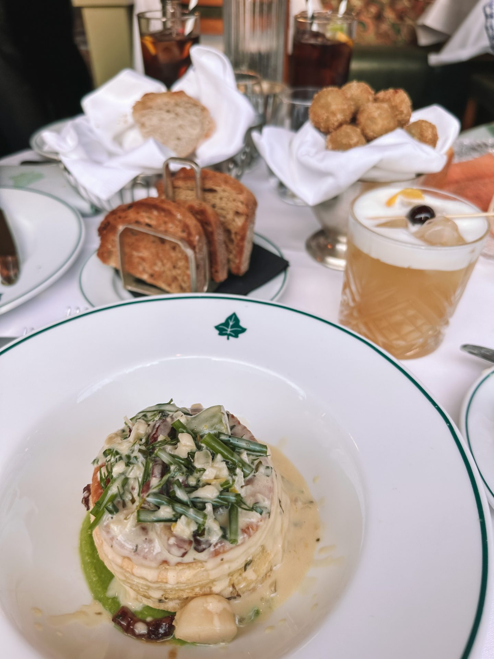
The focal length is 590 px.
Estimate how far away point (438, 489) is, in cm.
30.7
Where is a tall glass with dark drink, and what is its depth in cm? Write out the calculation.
Location: (168, 41)
Opposite edges: (163, 82), (173, 1)
Size in pixels = sqrt((173 - 163)**2 + (82 - 1)**2) = 82 px
Actual size ~ 8.9 cm
Depth = focal length * actual size / size in pixels = 590 * 8.9 / 82 = 64.0 cm
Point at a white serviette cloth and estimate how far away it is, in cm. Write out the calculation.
Location: (120, 138)
Opposite edges: (61, 156), (239, 93)
Size in pixels = sqrt((239 - 61)**2 + (156 - 93)**2) = 189 px
Actual size ~ 18.1 cm
Depth = focal length * actual size / size in pixels = 590 * 18.1 / 189 = 56.5 cm
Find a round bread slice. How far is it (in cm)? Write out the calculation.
Location: (154, 248)
Opposite edges: (105, 218), (204, 271)
Size in pixels = sqrt((204 - 105)**2 + (271 - 218)**2) = 112 px
Actual size ~ 8.9 cm
Depth = focal length * actual size / size in pixels = 590 * 8.9 / 112 = 46.9 cm
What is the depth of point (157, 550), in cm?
31.8
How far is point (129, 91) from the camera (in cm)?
59.9
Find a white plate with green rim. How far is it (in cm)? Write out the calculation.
Location: (113, 288)
Opposite edges: (79, 285), (286, 275)
Size in pixels = sqrt((286 - 79)**2 + (285 - 275)**2) = 207 px
Actual size ~ 16.2 cm
Depth = focal length * actual size / size in pixels = 590 * 16.2 / 207 = 46.2 cm
